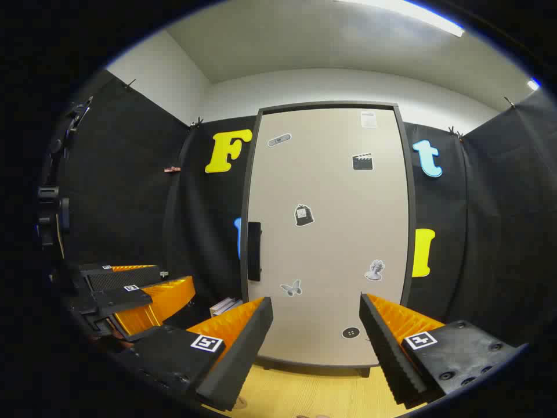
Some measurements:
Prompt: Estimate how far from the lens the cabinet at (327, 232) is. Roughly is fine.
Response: Maybe 0.37 metres.

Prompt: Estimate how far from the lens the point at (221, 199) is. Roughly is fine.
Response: Maybe 1.01 metres.

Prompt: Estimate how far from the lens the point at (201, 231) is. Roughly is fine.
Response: Maybe 1.02 metres.

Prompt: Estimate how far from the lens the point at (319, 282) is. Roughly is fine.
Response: Maybe 0.36 metres.

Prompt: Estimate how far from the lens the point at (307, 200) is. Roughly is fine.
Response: Maybe 0.39 metres.

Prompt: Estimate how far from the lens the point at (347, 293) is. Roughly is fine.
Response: Maybe 0.33 metres.

